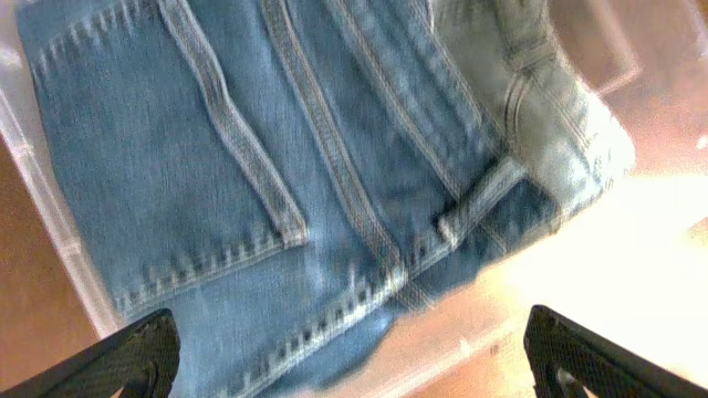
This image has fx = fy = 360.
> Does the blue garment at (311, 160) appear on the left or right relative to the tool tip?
left
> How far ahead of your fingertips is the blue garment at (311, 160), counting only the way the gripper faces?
about 10.8 centimeters
